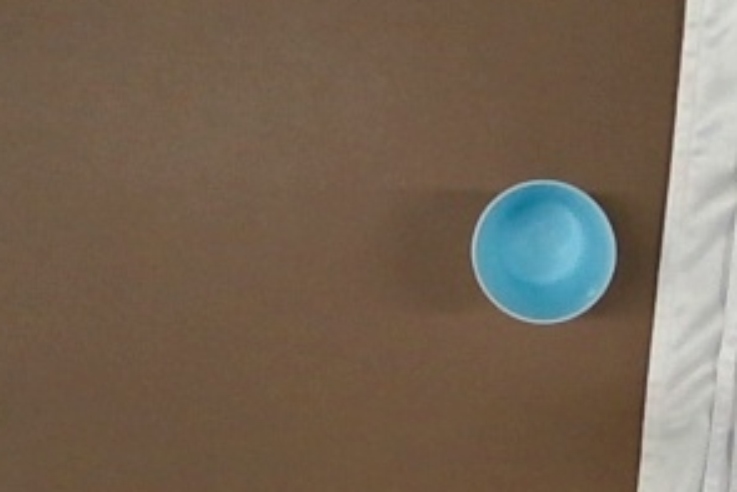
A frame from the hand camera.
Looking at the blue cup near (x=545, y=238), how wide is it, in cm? roughly 8.5 centimeters
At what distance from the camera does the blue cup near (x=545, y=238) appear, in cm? roughly 59.6 centimeters
